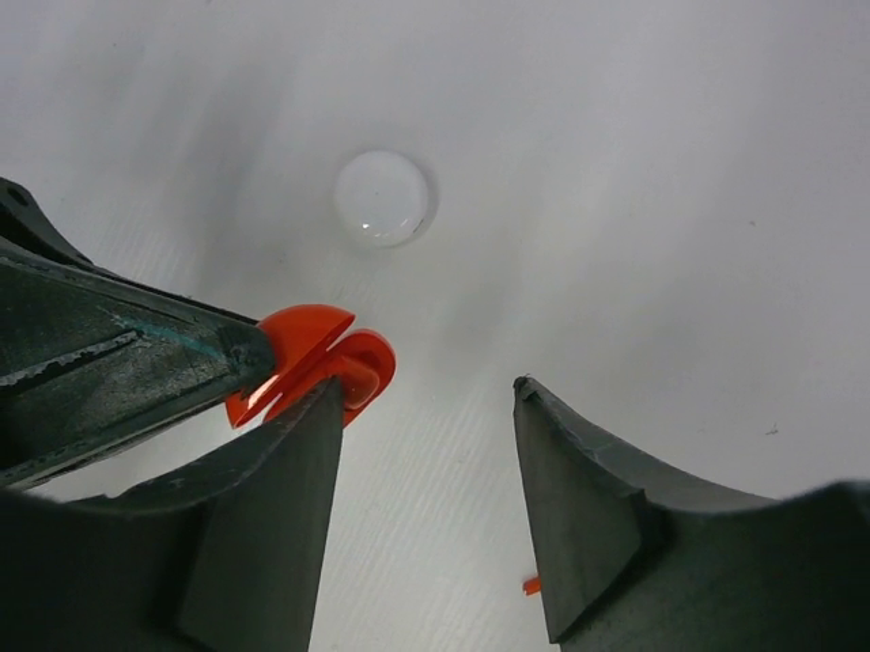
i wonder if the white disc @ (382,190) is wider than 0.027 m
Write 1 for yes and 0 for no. 1
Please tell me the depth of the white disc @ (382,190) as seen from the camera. 26.9 cm
